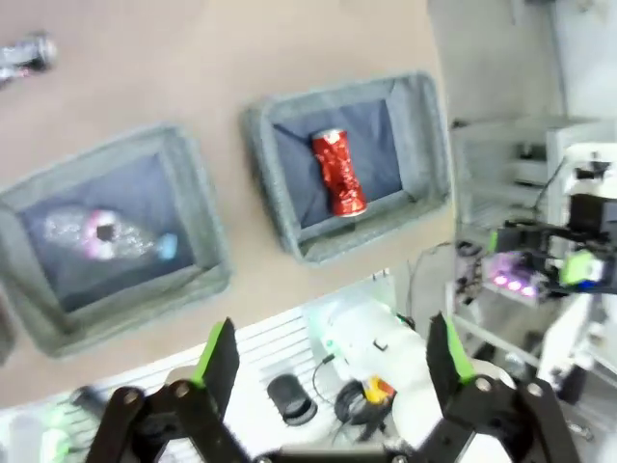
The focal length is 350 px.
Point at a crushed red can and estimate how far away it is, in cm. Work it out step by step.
Position in the image: (331, 144)
Endpoints: (326, 130), (351, 216)
Span in pixels = √((351 - 326)² + (216 - 130)²) = 90 px
Physical span ≈ 12.6 cm
Distance = focal length · physical span / span in pixels = 350 · 12.6 / 90 = 49.0 cm
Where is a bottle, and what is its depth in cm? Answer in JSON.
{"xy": [99, 233], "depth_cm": 35.4}
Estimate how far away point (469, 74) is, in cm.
177.1
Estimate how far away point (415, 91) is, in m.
0.508
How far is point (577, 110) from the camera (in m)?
2.224
